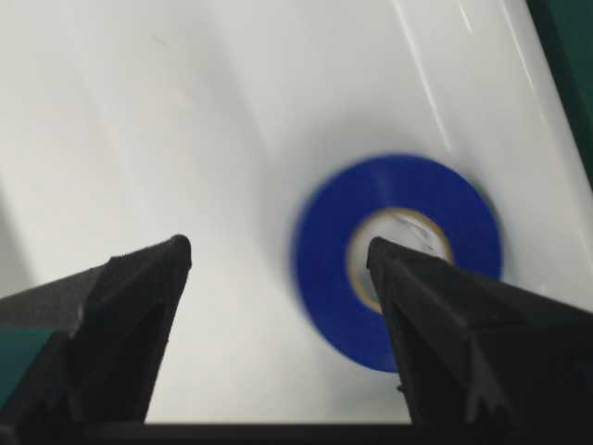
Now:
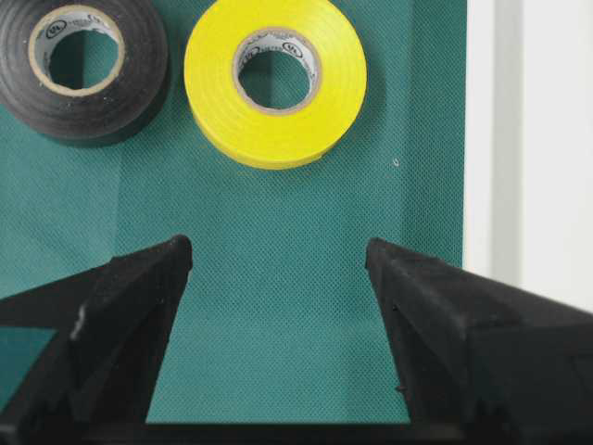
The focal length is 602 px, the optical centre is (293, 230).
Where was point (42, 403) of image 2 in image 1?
on the gripper
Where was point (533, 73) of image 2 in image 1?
out of view
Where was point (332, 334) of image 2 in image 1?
out of view
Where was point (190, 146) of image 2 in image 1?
out of view
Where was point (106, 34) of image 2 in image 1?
out of view
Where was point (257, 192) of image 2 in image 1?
out of view
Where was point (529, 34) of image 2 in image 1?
out of view
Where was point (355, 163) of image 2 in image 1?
out of view
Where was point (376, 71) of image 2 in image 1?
out of view
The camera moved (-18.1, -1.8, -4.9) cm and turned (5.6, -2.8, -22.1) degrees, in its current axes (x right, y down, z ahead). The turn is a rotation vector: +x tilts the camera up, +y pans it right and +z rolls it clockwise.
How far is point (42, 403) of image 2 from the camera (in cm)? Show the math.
Same point in image 1: it moves with the camera, so can't triangulate
Estimated depth ≈ 7.7 cm
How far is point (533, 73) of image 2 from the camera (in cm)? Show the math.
Same point in image 1: out of view, so can't triangulate
Estimated depth ≈ 26.9 cm
